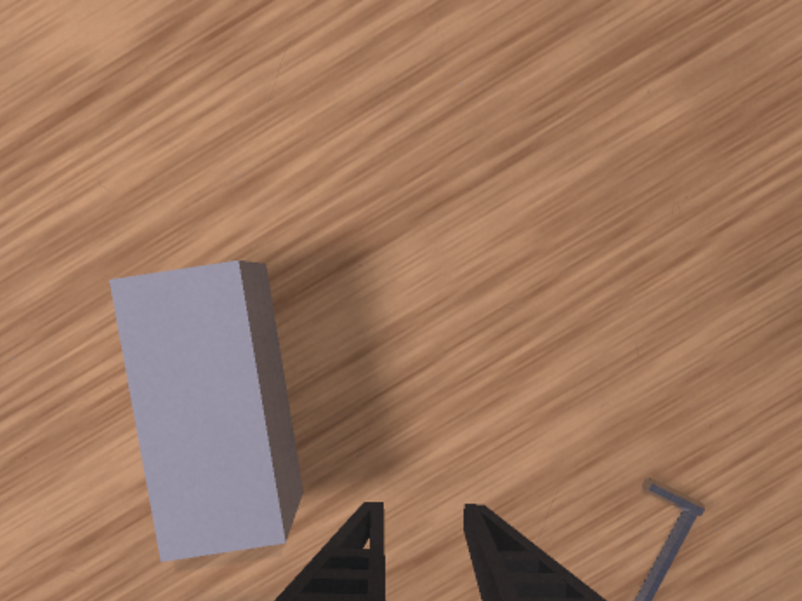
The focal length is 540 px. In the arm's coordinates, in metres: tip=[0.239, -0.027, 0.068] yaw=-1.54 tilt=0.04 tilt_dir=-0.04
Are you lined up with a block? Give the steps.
Block: at (210, 407)
Spot straight below the gripper: (398, 383)
Gap right in the picture ≈ -0.071 m
Gap up in the picture ≈ -0.001 m
Picture right, in the arm's axes = (cos(yaw), sin(yaw)) = (cos(-1.54), sin(-1.54)) = (0.031, -1.000)
Picture up, in the arm's axes = (-sin(yaw), cos(yaw)) = (1.000, 0.031)
Move = gap right × picture right + gap up × picture up = -0.071 × (0.031, -1.000) + (-0.001) × (1.000, 0.031) = (-0.003, 0.071) m
Goal = tip + move = (0.239, -0.027) + (-0.003, 0.071) = (0.236, 0.044) m
Length of the move = √((-0.003)² + 0.071²) = 0.071 m
Lined up (within 0.02 m)? 0.071 ≥ 0.02, so no
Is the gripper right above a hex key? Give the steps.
Hex key: at (669, 546)
Spot straight below the gripper: (398, 383)
Gap right in the picture ≈ 0.126 m
Gap up in the picture ≈ -0.073 m
Picture right, in the arm's axes = (cos(yaw), sin(yaw)) = (cos(-1.54), sin(-1.54)) = (0.031, -1.000)
Picture up, in the arm's axes = (-sin(yaw), cos(yaw)) = (1.000, 0.031)
Move = gap right × picture right + gap up × picture up = 0.126 × (0.031, -1.000) + (-0.073) × (1.000, 0.031) = (-0.069, -0.128) m
Goal = tip + move = (0.239, -0.027) + (-0.069, -0.128) = (0.170, -0.155) m
Length of the move = √((-0.069)² + (-0.128)²) = 0.145 m
Lined up (within 0.02 m)? 0.145 ≥ 0.02, so no
